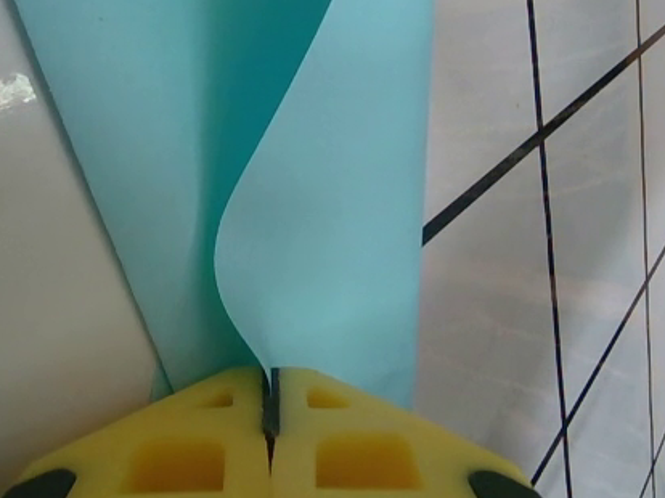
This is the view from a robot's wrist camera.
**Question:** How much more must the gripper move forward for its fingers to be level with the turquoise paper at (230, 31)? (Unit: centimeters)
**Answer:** 1.6 cm more.

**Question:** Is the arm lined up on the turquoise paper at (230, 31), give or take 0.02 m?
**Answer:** No.

